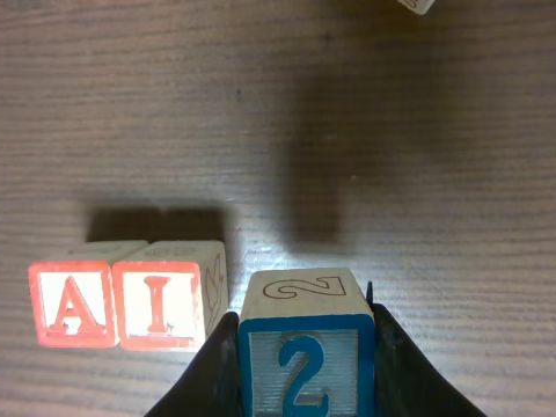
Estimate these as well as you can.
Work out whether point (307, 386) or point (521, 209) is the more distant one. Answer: point (521, 209)
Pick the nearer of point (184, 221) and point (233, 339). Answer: point (233, 339)
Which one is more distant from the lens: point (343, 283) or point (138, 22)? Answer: point (138, 22)
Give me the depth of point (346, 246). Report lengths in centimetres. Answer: 14.5
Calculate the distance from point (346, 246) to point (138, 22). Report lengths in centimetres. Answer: 11.7
